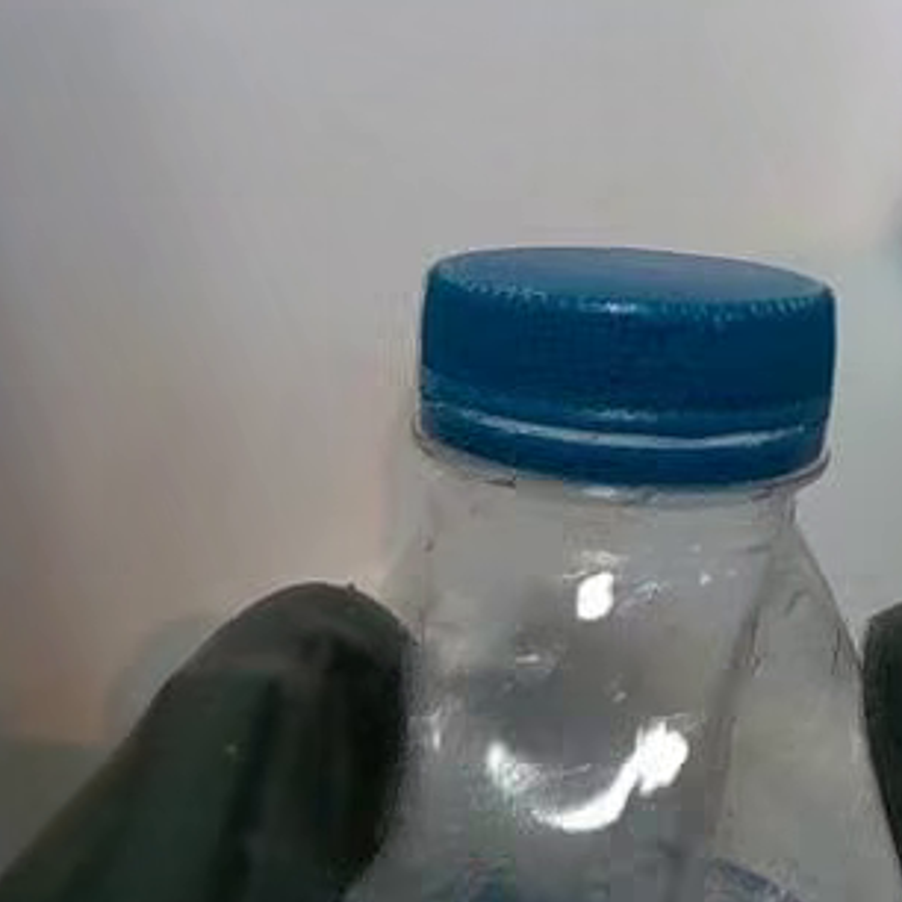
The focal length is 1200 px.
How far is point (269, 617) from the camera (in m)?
0.09
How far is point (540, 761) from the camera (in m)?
0.10
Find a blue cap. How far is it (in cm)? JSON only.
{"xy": [626, 358], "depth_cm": 8.1}
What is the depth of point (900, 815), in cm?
9.1
